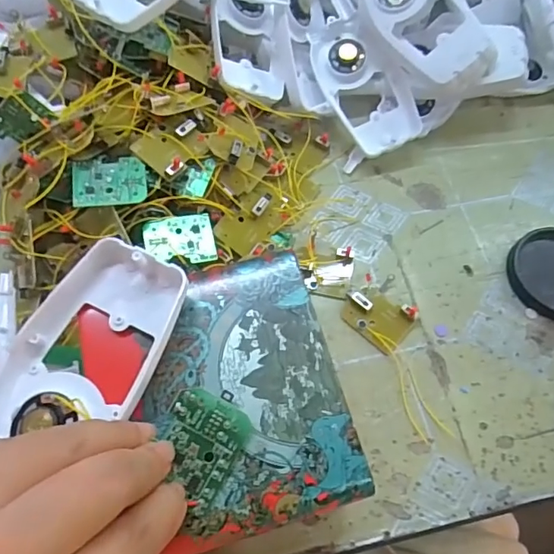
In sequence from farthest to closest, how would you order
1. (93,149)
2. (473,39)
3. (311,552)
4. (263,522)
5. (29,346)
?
(473,39)
(93,149)
(311,552)
(29,346)
(263,522)

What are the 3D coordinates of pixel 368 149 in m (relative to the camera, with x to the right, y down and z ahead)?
(0.069, -0.097, 0.373)

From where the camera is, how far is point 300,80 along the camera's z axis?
38.5 centimetres

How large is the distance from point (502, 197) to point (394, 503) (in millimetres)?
236

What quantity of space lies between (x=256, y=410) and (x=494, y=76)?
0.319 meters

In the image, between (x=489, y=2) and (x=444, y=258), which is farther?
(x=489, y=2)

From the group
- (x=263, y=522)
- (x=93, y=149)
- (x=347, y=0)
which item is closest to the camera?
(x=263, y=522)

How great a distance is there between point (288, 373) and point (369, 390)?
10.7 cm

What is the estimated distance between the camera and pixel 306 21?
38.9cm

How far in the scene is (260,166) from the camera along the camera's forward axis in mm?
350

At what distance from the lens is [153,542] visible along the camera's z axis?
0.499ft

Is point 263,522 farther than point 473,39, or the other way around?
point 473,39

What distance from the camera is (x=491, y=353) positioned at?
32.0 cm

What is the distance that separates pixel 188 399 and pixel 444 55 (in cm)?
30.1

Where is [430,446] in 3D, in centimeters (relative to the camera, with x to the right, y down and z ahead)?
(9.1, 10.0, 29.2)

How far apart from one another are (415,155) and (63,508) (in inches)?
13.61

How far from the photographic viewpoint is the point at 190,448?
0.195 m

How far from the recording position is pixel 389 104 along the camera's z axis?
0.395m

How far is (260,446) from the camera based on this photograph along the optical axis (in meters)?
0.204

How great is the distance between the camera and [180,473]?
7.55 inches

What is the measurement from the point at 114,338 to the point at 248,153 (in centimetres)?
16.9

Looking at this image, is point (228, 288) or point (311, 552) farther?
point (311, 552)

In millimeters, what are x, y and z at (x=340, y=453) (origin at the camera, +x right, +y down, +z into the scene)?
(26, 73, 204)
